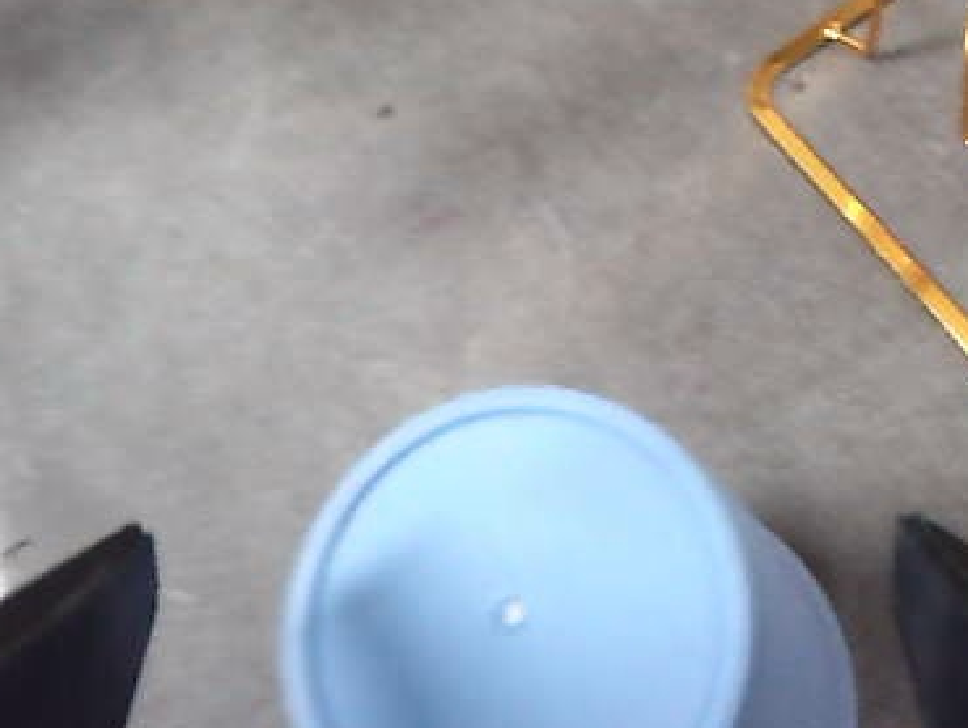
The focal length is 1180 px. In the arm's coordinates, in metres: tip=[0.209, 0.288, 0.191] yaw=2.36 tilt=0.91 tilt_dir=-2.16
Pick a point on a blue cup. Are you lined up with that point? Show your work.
Blue cup: at (569, 692)
Going straight down, the gripper lands at: (572, 610)
Error right in the picture: about 0.000 m
Error up in the picture: about -0.008 m
Picture right, in the arm's axes = (cos(yaw), sin(yaw)) = (cos(2.36), sin(2.36)) = (-0.710, 0.704)
Picture up, in the arm's axes = (-sin(yaw), cos(yaw)) = (-0.704, -0.710)
Move = error right * picture right + error up * picture up = 0.000 * (-0.710, 0.704) + (-0.008) * (-0.704, -0.710) = (0.006, 0.006) m
New position = tip + move = (0.209, 0.288) + (0.006, 0.006) = (0.215, 0.294) m
Length of the move = sqrt(0.006^2 + 0.006^2) = 0.008 m
Lined up (within 0.02 m)? 0.008 < 0.02, so yes
